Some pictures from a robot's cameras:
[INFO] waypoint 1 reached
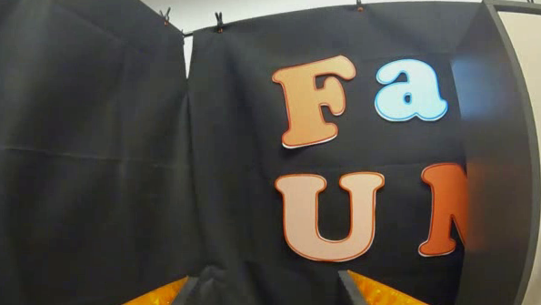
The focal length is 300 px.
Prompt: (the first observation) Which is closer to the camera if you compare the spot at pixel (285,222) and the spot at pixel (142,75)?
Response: spot at pixel (142,75)

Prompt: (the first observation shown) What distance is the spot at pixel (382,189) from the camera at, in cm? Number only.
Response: 85.4

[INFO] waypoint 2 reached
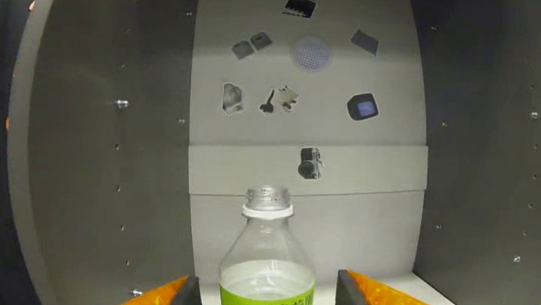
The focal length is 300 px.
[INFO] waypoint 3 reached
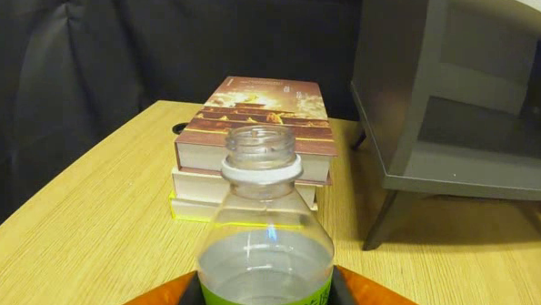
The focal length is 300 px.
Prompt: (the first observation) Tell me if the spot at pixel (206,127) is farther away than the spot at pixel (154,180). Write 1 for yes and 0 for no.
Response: 1

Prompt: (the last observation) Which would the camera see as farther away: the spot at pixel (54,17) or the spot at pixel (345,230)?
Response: spot at pixel (54,17)

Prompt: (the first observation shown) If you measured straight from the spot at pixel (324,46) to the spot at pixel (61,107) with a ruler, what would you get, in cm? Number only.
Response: 87.3

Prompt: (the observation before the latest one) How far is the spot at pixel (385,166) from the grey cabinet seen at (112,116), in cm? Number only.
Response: 36.8

